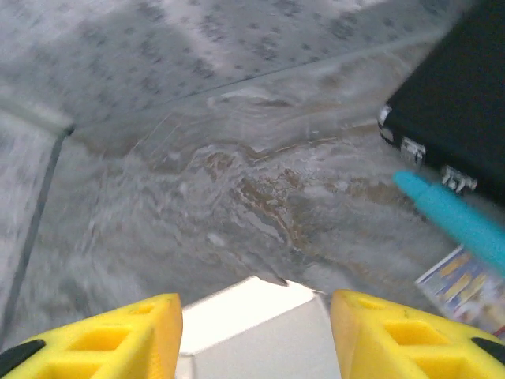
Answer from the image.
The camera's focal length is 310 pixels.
<question>How big a vertical shift, in the gripper's frame, aims the gripper at the black case @ (447, 110) (meters)?</question>
<answer>0.015 m up</answer>
<question>How far does the white paper box @ (260, 329) lie from the point of view of this shot?
[a] 1.318 m [b] 0.698 m [c] 0.370 m</question>
<answer>c</answer>
<question>To grab the black case @ (447, 110), do I steer left or right?
[a] right [b] left</question>
<answer>a</answer>
<question>Operator here: in the gripper camera, should I jog up or down to aim at the white paper box @ (260, 329)?
[a] up [b] down</question>
<answer>b</answer>
<question>Camera distance of the black case @ (447, 110)?
[a] 1.168 m [b] 0.591 m [c] 0.300 m [d] 0.152 m</question>
<answer>c</answer>
